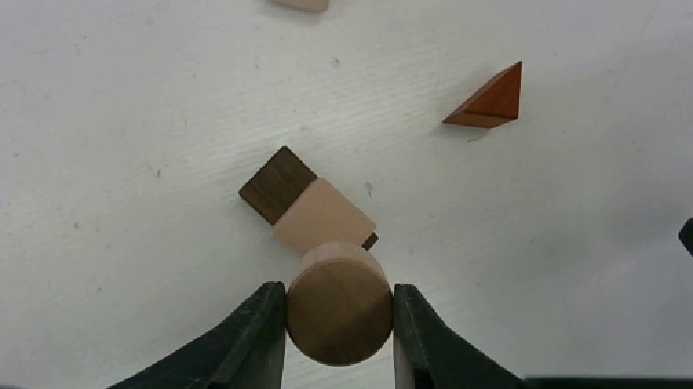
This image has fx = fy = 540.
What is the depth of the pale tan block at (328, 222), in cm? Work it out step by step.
True span ~ 2.9 cm
Opposite edges: (300, 254), (347, 201)
Span in pixels = sqrt((347 - 300)**2 + (254 - 201)**2) = 71 px
Distance from the camera = focal length * true span / span in pixels = 540 * 2.9 / 71 = 22.1 cm
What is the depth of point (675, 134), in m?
0.323
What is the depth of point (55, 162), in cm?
24.4
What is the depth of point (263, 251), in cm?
26.3
